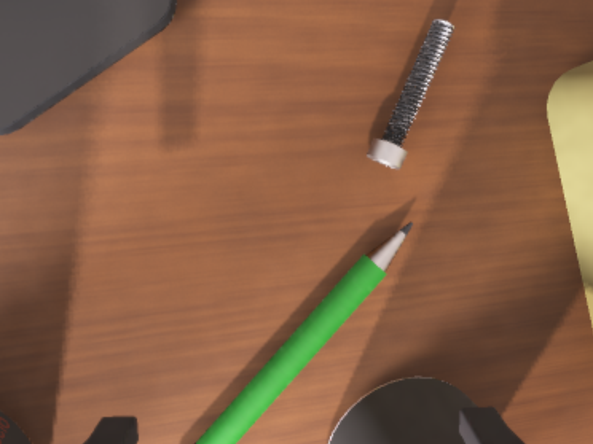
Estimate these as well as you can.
Question: The pen at (287,362) is how far from the camera?
(A) 0.187 m
(B) 0.036 m
(C) 0.062 m
(D) 0.108 m
Answer: (A)

Question: Depth reading at the bolt at (412,96)?
(A) 0.092 m
(B) 0.344 m
(C) 0.178 m
(D) 0.047 m
Answer: (C)

Question: In the actual world, the bolt at (412,96) is how far from the pen at (287,362)?
(A) 0.053 m
(B) 0.098 m
Answer: (B)

Question: If you measured straight from point (58,295) to point (182,220) with a ruler, what would you get?
(A) 0.046 m
(B) 0.024 m
Answer: (A)

